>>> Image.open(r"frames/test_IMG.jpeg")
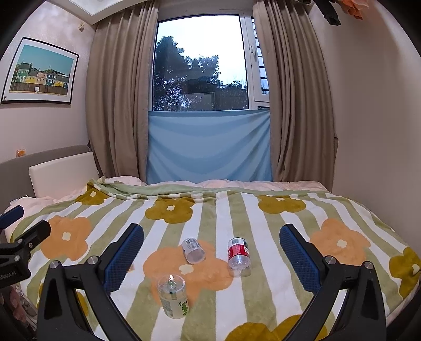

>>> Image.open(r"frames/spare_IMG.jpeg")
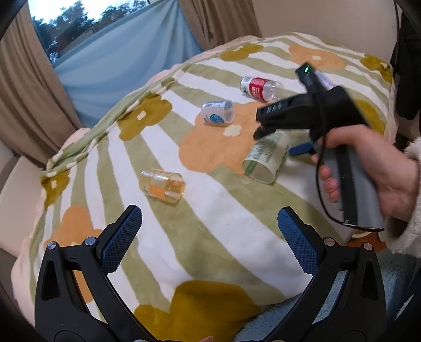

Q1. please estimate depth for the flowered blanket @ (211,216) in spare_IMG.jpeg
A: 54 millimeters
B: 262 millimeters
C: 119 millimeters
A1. B

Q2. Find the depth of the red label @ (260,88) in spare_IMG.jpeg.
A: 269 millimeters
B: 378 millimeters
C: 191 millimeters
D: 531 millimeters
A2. B

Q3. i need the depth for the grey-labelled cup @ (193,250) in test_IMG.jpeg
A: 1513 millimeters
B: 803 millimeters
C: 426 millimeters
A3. C

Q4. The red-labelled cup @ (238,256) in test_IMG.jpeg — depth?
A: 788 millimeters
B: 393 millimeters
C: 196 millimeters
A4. B

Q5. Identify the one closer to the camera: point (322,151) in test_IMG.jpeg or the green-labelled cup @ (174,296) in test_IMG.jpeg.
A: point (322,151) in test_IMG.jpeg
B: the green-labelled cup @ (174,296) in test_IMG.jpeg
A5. B

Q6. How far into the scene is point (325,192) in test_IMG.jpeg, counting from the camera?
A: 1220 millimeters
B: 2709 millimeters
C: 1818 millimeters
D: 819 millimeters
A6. D

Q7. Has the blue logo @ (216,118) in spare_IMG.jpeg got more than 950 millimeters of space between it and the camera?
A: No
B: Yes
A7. A

